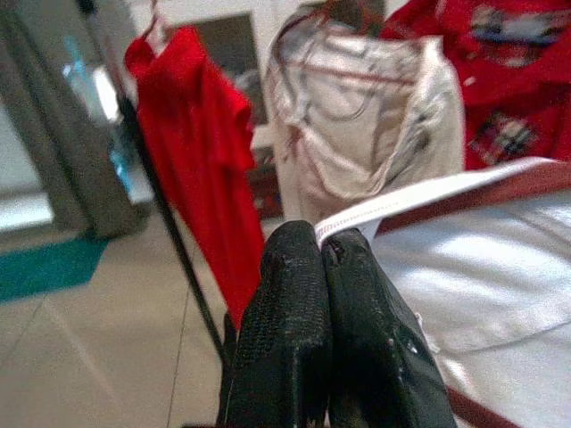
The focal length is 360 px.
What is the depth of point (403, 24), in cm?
61.8
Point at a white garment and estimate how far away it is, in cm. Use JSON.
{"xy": [359, 138], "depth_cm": 61.5}
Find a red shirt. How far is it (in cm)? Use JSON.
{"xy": [193, 113], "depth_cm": 53.1}
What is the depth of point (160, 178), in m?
0.655
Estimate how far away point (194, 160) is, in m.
0.596
